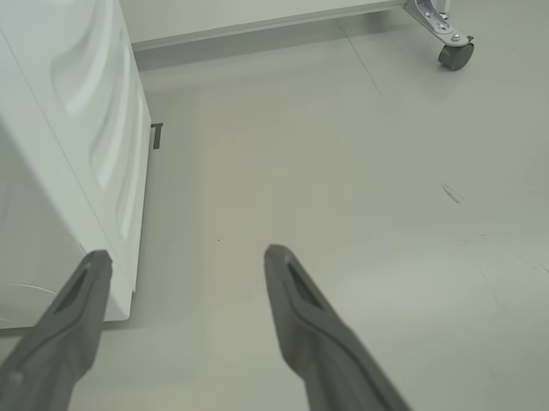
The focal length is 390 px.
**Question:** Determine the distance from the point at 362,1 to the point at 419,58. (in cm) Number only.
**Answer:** 17

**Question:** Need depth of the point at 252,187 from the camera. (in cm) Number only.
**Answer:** 63

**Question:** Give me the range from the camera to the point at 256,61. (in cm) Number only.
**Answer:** 88

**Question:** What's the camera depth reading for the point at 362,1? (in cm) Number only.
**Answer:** 86

